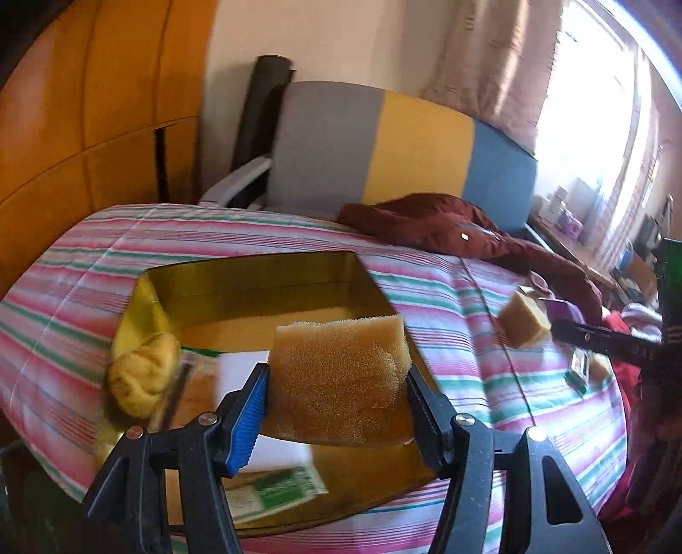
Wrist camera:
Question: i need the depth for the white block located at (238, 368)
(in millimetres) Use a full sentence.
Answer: The camera is separated from the white block located at (238, 368) by 188 mm.

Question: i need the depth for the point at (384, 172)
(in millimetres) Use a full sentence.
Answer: The camera is separated from the point at (384, 172) by 883 mm.

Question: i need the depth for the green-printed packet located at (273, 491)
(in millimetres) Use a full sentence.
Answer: The camera is separated from the green-printed packet located at (273, 491) by 137 mm.

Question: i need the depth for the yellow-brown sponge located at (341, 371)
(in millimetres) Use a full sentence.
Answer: The camera is separated from the yellow-brown sponge located at (341, 371) by 107 mm.

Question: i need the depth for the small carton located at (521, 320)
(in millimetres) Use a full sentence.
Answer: The camera is separated from the small carton located at (521, 320) by 313 mm.

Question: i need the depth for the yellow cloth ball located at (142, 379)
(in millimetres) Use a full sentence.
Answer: The camera is separated from the yellow cloth ball located at (142, 379) by 158 mm.

